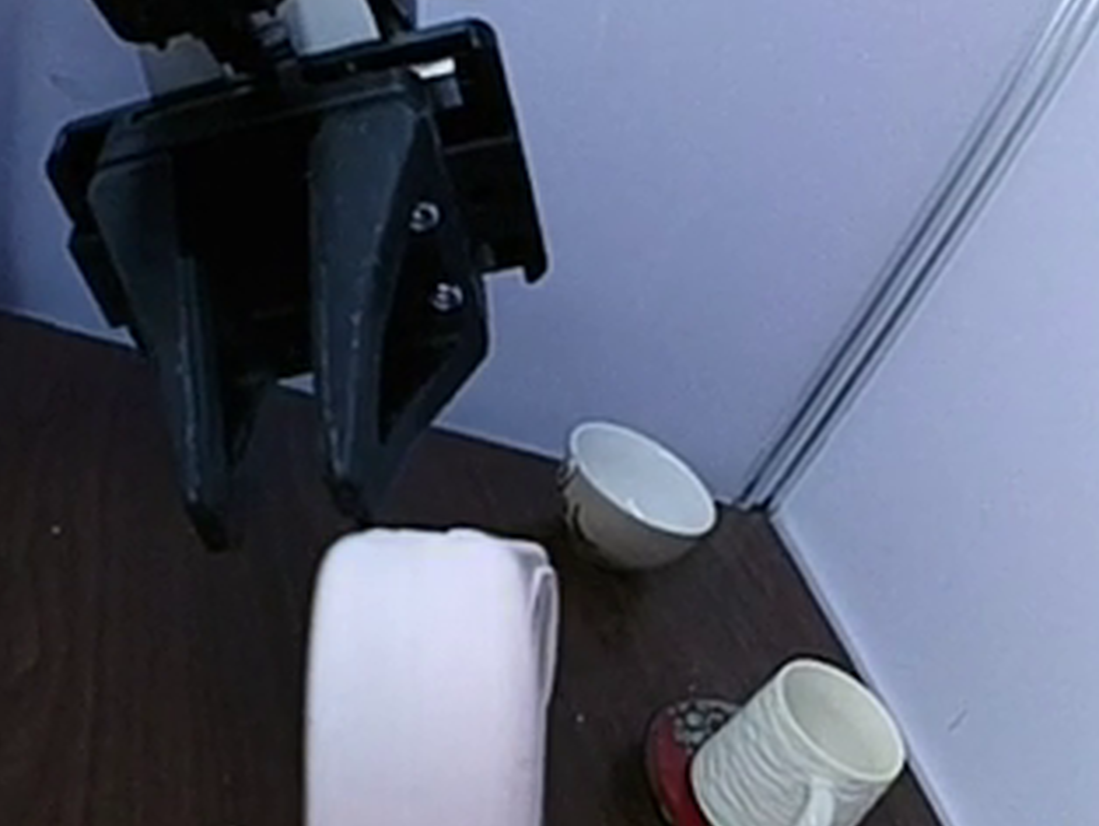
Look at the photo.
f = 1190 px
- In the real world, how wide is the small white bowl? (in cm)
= 11.5
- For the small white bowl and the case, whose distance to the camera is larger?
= small white bowl
